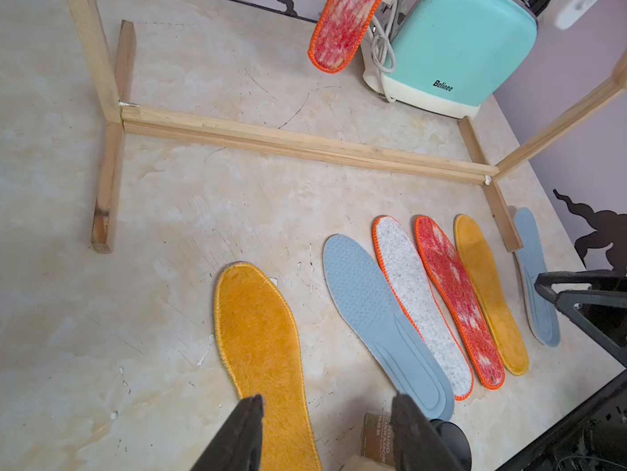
Quick one, camera's view: which side of the red insole at (445, 268) is farther from the gripper, left or right?
a: left
b: right
b
Relative to the gripper, which way, right or left in the camera view, is the grey-blue insole at (365, 300)'s sideways misalignment?
a: left
b: right
b
